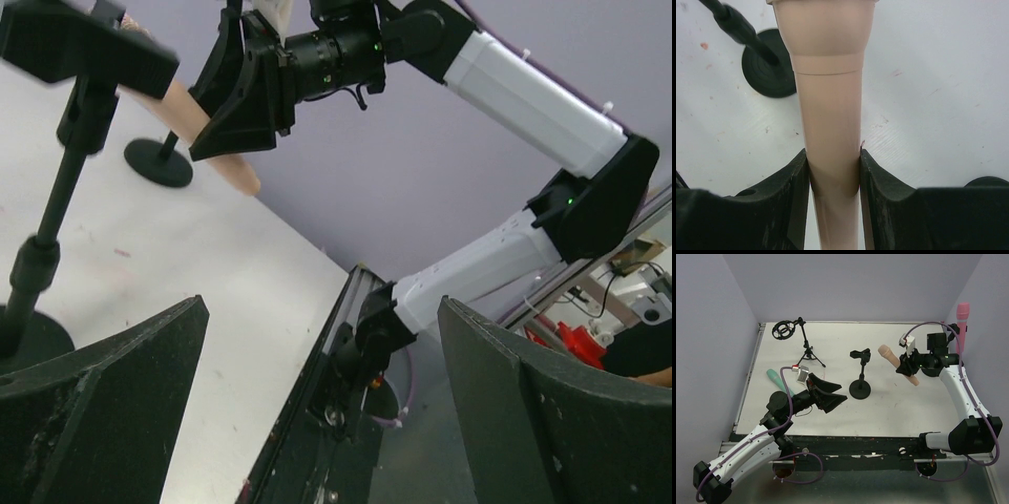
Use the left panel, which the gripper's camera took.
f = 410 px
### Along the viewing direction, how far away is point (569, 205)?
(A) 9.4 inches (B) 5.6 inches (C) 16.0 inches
C

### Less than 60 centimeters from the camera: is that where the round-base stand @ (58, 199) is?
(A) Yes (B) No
A

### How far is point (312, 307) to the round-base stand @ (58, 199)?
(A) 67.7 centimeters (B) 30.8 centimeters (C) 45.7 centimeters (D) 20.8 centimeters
C

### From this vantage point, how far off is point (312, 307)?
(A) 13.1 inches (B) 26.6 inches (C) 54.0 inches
B

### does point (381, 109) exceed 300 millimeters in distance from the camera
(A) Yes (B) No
A

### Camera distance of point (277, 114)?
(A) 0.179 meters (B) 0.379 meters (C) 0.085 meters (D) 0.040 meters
B

